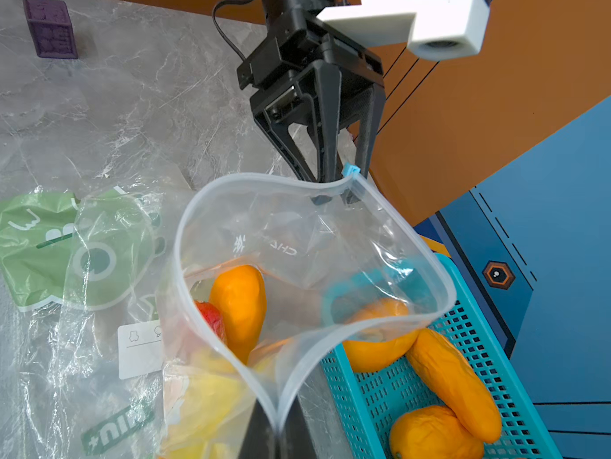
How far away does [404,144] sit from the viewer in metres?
0.627

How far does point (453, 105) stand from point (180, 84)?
19.31 inches

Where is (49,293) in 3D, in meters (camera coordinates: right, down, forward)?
(-0.271, 0.063, 0.291)

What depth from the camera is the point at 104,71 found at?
478 mm

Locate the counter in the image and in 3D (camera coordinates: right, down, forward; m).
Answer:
(45, 107), at (-0.384, -0.168, 0.406)

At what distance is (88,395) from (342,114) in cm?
36.3

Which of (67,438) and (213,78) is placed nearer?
(67,438)

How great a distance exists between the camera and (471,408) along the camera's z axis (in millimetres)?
408

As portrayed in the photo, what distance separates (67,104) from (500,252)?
0.717m

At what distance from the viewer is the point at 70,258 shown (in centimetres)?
31.5

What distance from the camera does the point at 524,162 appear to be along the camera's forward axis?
0.471 m

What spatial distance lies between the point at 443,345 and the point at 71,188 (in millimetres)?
563

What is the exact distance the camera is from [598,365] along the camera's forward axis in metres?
0.445

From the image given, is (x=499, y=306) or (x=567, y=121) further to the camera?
(x=499, y=306)

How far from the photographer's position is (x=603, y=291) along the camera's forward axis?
428 mm

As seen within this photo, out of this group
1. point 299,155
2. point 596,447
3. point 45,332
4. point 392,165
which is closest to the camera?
point 299,155

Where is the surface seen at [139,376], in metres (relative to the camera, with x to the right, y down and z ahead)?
(-0.189, 0.156, 0.322)

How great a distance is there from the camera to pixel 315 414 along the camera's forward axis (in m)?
0.397
